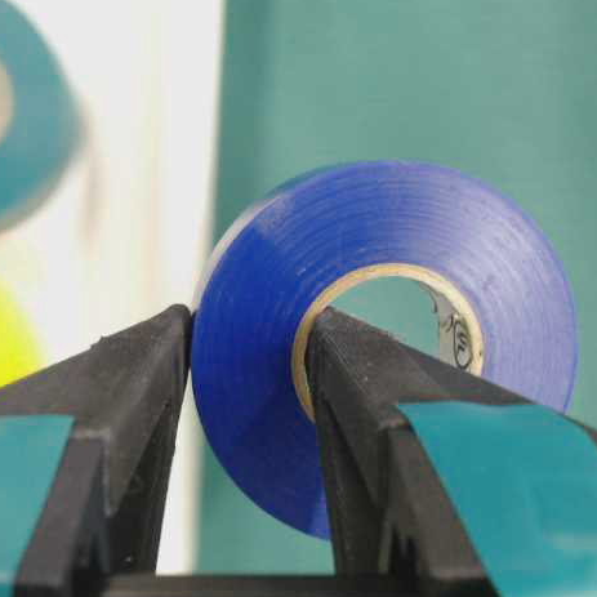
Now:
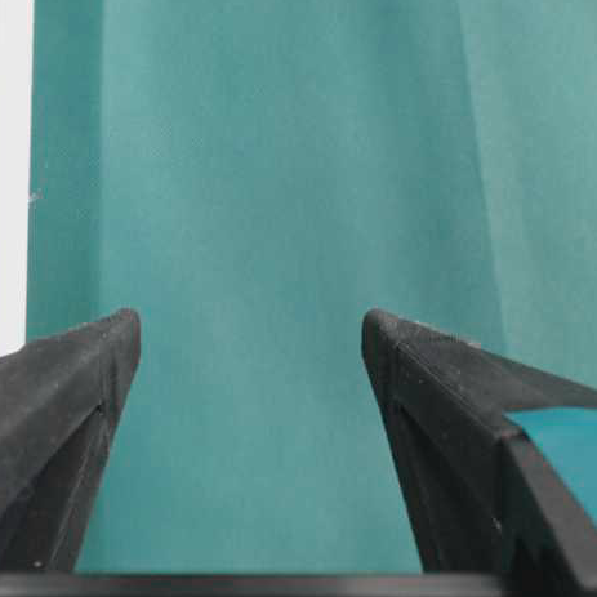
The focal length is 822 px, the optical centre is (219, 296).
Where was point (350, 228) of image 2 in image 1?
hidden
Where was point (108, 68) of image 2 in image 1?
[280, 105]
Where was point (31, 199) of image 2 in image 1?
hidden
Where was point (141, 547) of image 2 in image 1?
out of view
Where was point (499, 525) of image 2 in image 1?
on the gripper
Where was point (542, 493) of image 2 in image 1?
on the gripper
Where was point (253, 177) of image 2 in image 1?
hidden
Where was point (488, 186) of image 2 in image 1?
out of view
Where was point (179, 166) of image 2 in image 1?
hidden
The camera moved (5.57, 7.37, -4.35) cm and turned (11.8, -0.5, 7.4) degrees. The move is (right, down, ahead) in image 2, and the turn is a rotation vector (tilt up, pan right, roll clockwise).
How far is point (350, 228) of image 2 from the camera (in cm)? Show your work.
Match in image 1: hidden, so can't triangulate
Depth by eye ≈ 27.3 cm
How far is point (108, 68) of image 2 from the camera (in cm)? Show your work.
Match in image 1: (280, 105)
Lens distortion: small
With the camera's turn undone = (280, 105) rotated by (-11.8, 0.5, -7.4) degrees = (272, 271)
Parallax in y = 271 - 68 = 203 px
Pixels from centre = 271 - 296 = -25 px
Depth = (focal length · move down - pixels from centre · move ahead) / parallax = (822 · 7.37 - (-25) · (-4.35)) / 203 = (6058.14 - 108.75) / 203 = 5949.39 / 203 = 29.3 cm
